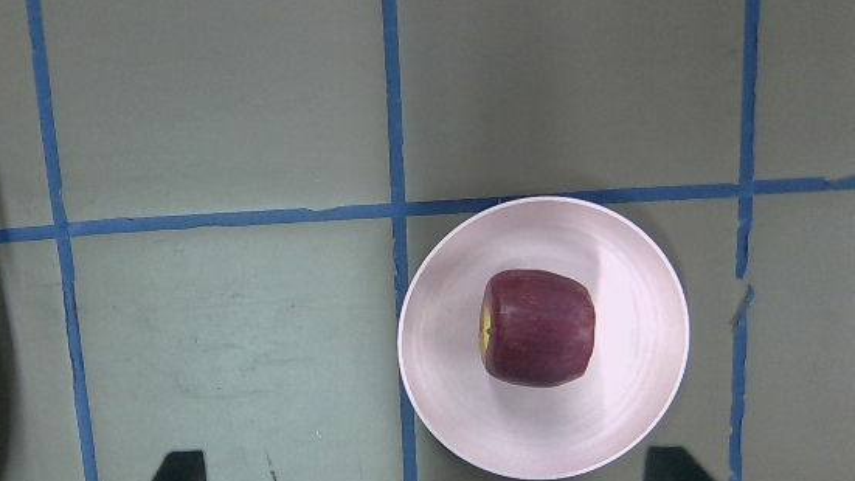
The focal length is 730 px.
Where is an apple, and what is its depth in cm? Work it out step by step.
Location: (539, 315)
Edges: (537, 270), (537, 385)
Span in the image = 385 - 270 = 115 px
Actual span ≈ 7.2 cm
Distance from the camera = focal length * actual span / span in the image = 730 * 7.2 / 115 = 45.7 cm
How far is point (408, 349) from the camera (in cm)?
50.5
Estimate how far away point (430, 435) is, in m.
0.535
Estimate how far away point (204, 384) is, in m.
0.533
